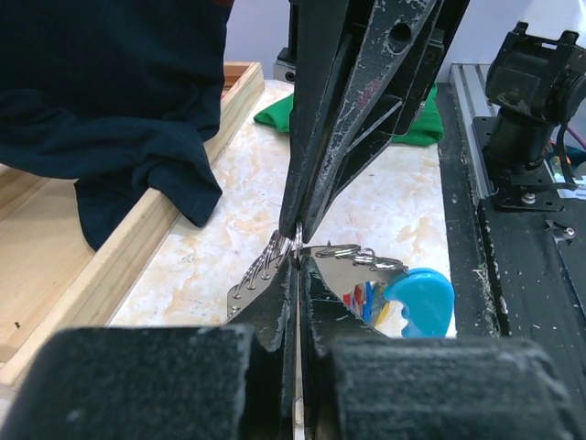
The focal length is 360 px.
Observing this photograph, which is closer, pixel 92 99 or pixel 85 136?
pixel 85 136

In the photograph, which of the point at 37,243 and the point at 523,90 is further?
the point at 37,243

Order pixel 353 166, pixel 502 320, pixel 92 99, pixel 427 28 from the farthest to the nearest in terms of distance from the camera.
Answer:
pixel 92 99 > pixel 502 320 > pixel 353 166 > pixel 427 28

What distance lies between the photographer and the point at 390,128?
0.577 ft

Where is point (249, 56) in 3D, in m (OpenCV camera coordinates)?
(-0.098, -0.335, 0.727)

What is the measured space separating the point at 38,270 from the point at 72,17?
0.833 feet

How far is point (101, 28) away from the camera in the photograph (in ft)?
1.130

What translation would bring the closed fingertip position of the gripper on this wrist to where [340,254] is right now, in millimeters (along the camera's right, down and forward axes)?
(18, -4, 12)

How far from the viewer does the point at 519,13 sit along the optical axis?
60.2 cm

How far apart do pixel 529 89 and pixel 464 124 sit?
180 mm

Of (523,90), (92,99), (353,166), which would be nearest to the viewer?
(353,166)

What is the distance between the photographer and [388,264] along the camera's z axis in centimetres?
17.2

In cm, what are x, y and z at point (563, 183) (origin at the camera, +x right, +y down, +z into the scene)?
(30.1, -4.2, 40.1)

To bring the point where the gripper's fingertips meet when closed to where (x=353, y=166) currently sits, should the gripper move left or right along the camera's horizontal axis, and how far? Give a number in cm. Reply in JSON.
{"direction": "right", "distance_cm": 2.5}

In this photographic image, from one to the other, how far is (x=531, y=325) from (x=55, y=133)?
49.3cm

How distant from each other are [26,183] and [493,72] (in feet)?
1.901

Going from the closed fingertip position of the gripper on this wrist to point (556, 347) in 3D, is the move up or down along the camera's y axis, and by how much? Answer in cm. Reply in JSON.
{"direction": "down", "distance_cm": 8.2}

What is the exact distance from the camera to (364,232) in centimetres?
38.9

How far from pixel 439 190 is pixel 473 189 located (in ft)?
0.161

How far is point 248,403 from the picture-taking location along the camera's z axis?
42 mm

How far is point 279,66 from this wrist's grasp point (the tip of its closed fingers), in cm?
10.6

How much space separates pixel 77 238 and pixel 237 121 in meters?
0.280

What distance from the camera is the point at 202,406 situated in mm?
31

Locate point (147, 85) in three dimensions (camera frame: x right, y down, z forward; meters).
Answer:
(-0.174, -0.156, 0.412)

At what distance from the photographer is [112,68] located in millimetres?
379

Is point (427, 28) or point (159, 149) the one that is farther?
point (159, 149)

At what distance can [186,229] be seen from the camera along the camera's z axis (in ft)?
1.348
